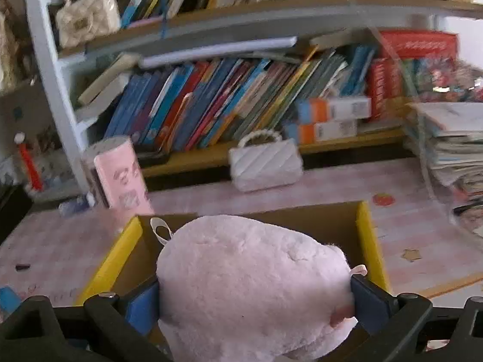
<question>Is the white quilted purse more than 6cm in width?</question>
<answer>Yes.</answer>
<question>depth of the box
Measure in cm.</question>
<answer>24.7cm or so.</answer>
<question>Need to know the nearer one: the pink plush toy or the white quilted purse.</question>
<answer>The pink plush toy, it seems.</answer>
